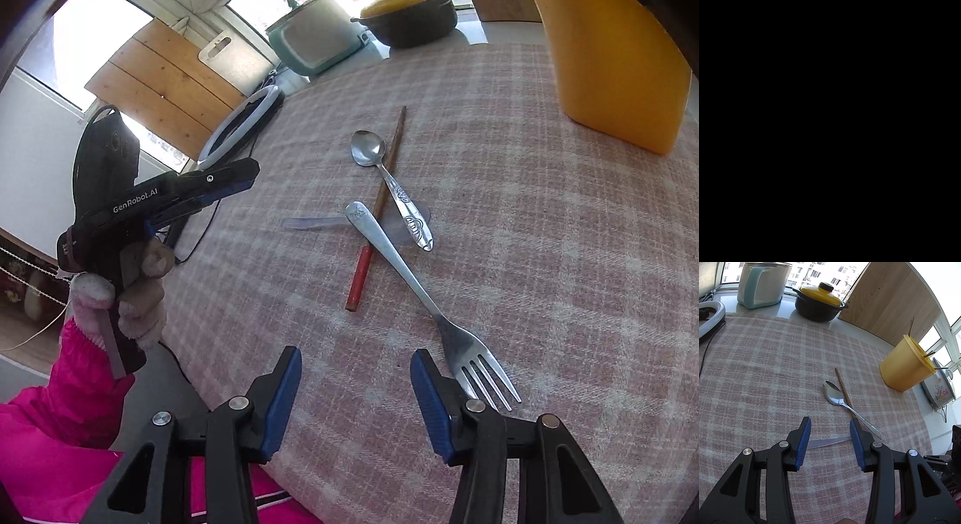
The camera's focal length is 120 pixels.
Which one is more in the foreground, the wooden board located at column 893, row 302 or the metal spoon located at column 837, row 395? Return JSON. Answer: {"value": "metal spoon"}
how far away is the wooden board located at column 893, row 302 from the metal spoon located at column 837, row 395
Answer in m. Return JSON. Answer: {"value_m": 0.504}
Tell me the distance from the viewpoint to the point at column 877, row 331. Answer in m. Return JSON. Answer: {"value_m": 0.516}
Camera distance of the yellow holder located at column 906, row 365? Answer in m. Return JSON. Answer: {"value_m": 0.272}
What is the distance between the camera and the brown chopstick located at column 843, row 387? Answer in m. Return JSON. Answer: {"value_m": 0.254}
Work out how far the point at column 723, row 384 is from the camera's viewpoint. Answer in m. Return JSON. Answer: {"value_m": 0.144}
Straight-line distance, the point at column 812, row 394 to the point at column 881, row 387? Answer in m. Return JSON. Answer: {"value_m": 0.204}
